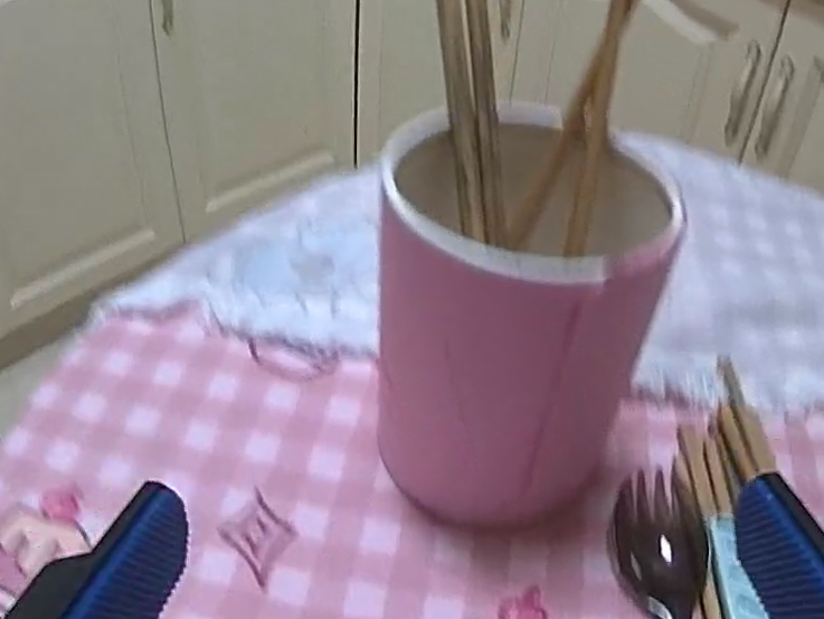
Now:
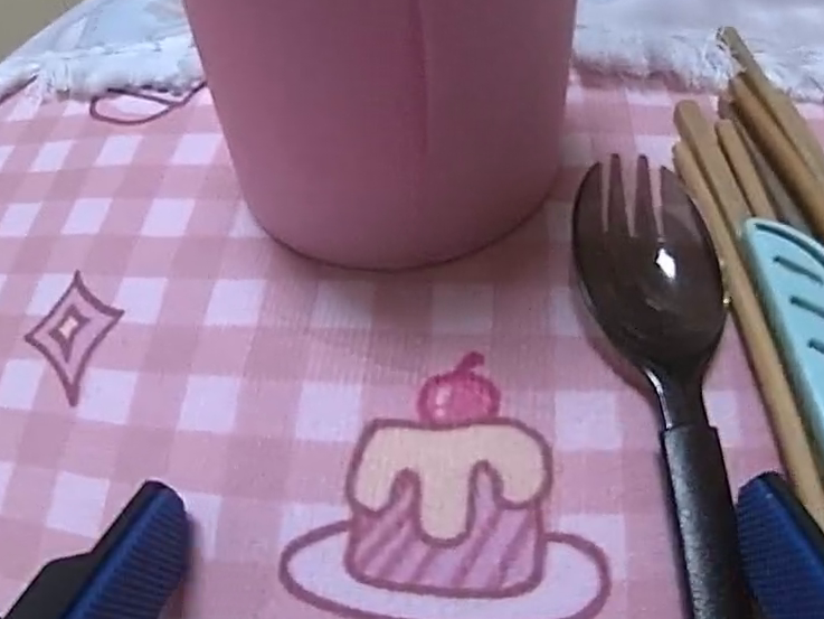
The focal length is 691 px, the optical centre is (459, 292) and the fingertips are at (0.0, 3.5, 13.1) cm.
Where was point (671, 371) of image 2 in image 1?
[674, 606]
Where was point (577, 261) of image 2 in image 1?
[609, 538]
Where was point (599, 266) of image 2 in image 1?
[625, 542]
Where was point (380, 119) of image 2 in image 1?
[507, 461]
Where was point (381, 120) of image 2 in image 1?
[508, 462]
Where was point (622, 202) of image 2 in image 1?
[645, 505]
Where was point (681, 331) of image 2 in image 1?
[668, 588]
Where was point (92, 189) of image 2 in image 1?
[263, 425]
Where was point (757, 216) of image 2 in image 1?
[720, 512]
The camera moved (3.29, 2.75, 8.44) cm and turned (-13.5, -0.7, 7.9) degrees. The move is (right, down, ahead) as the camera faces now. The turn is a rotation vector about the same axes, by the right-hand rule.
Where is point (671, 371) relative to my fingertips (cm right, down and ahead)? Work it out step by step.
In image 1: (674, 606)
Lens distortion: too large to triangulate
Estimated depth: about 12.6 cm
Right of the camera = (x - centre x) * depth / focal length = (671 - 459) * 12.6 / 691 = 3.9 cm
Down from the camera = (y - centre y) * depth / focal length = (371 - 292) * 12.6 / 691 = 1.4 cm
Offset = (right, down, depth) - fingertips = (3.9, 1.4, 12.6) - (0.0, 3.5, 13.1) = (3.9, -2.1, -0.5) cm
Between the fingers? no
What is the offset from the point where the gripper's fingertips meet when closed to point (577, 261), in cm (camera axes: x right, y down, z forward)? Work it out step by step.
In image 1: (609, 538)
Lens distortion: too large to triangulate
Estimated depth: about 14.4 cm
Right of the camera = (x - centre x) * depth / focal length = (577 - 459) * 14.4 / 691 = 2.5 cm
Down from the camera = (y - centre y) * depth / focal length = (261 - 292) * 14.4 / 691 = -0.6 cm
Offset = (right, down, depth) - fingertips = (2.5, -0.6, 14.4) - (0.0, 3.5, 13.1) = (2.5, -4.1, 1.3) cm
Between the fingers? no
